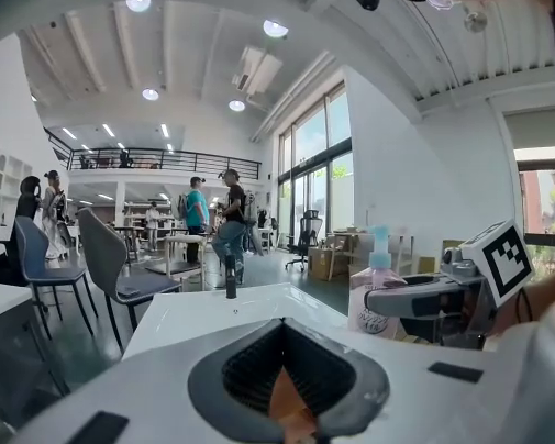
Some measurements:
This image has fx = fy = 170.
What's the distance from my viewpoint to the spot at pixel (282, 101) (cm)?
About 444.3 centimetres

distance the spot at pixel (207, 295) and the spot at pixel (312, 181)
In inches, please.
About 166.1 inches

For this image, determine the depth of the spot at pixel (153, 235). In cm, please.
About 455.3 centimetres

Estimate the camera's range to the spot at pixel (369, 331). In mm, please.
About 158 millimetres

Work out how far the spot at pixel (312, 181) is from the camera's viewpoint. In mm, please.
About 4389 millimetres

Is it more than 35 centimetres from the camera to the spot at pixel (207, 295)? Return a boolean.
True

